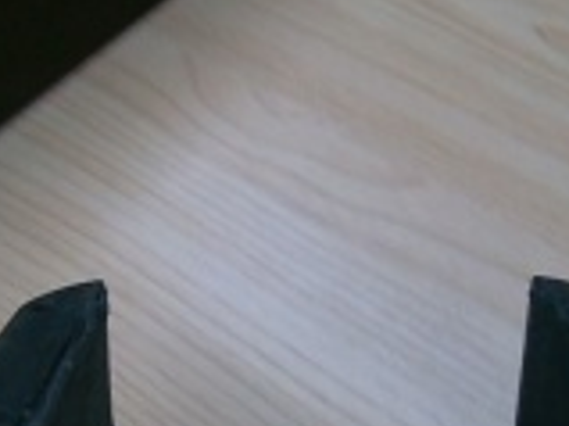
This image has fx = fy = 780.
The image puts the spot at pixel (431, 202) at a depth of 7.0 inches.
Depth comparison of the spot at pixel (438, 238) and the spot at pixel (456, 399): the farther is the spot at pixel (438, 238).
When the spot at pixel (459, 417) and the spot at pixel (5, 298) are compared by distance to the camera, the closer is the spot at pixel (459, 417).
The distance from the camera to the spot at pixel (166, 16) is 8.9 inches.
